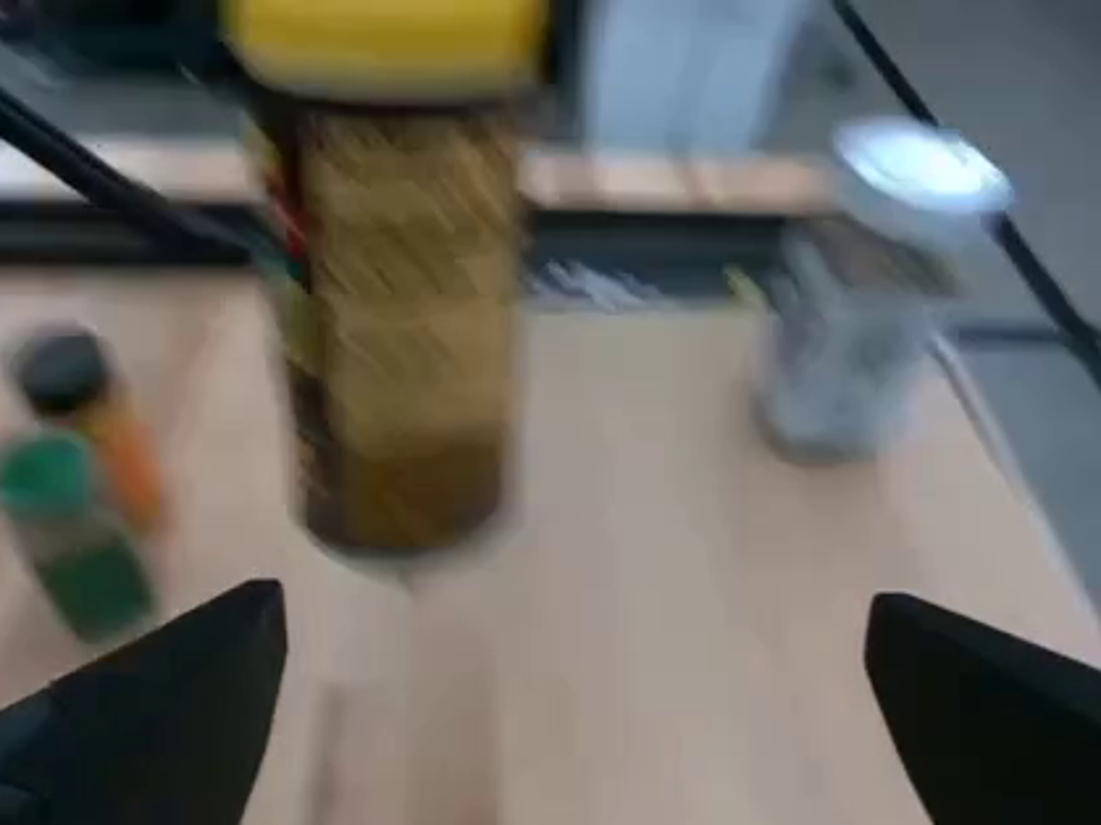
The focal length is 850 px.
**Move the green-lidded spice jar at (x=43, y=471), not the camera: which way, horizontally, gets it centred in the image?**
Right

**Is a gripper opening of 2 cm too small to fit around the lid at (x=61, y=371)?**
Yes

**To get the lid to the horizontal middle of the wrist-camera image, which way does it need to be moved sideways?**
Right

